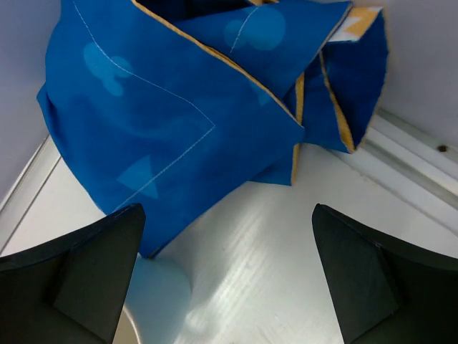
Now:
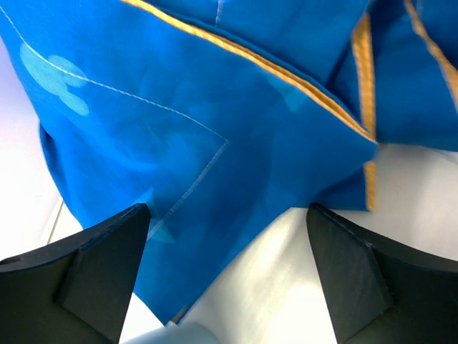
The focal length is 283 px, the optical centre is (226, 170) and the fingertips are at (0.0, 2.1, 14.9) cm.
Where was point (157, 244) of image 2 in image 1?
[145, 197]
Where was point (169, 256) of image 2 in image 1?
[154, 209]
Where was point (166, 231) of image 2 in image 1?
[154, 189]
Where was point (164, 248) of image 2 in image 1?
[151, 201]
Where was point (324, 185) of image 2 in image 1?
[270, 165]
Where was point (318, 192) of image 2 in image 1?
[264, 169]
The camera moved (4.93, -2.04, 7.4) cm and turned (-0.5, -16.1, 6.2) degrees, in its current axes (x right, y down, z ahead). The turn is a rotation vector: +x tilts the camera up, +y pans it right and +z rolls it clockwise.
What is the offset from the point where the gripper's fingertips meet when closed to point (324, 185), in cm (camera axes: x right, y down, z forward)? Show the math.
In image 1: (270, 165)
Lens distortion: small
Without the rotation = (270, 165) rotated by (0.5, 16.1, -6.2) degrees = (356, 152)
Shift in y = 152 - 185 = -33 px
Pixels from centre = 152 - 170 = -18 px
Depth = (focal length * move down - pixels from centre * move ahead) / shift = (283 * (-2.04) - (-18) * 7.4) / (-33) = (-577.32 - (-133.2)) / (-33) = -444.12 / (-33) = 13.5 cm
Right of the camera = (x - centre x) * depth / focal length = (324 - 226) * 13.5 / 283 = 4.7 cm
Down from the camera = (y - centre y) * depth / focal length = (185 - 170) * 13.5 / 283 = 0.7 cm
Offset = (right, down, depth) - fingertips = (4.7, 0.7, 13.5) - (0.0, 2.1, 14.9) = (4.7, -1.4, -1.4) cm
Between the fingers? no
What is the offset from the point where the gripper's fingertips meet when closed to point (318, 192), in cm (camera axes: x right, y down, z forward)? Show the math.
In image 1: (264, 169)
Lens distortion: small
Without the rotation = (264, 169) rotated by (0.5, 16.1, -6.2) degrees = (350, 157)
Shift in y = 157 - 192 = -35 px
Pixels from centre = 157 - 170 = -13 px
Depth = (focal length * move down - pixels from centre * move ahead) / shift = (283 * (-2.04) - (-13) * 7.4) / (-35) = (-577.32 - (-96.2)) / (-35) = -481.12 / (-35) = 13.7 cm
Right of the camera = (x - centre x) * depth / focal length = (318 - 226) * 13.7 / 283 = 4.5 cm
Down from the camera = (y - centre y) * depth / focal length = (192 - 170) * 13.7 / 283 = 1.1 cm
Offset = (right, down, depth) - fingertips = (4.5, 1.1, 13.7) - (0.0, 2.1, 14.9) = (4.5, -1.0, -1.2) cm
Between the fingers? maybe
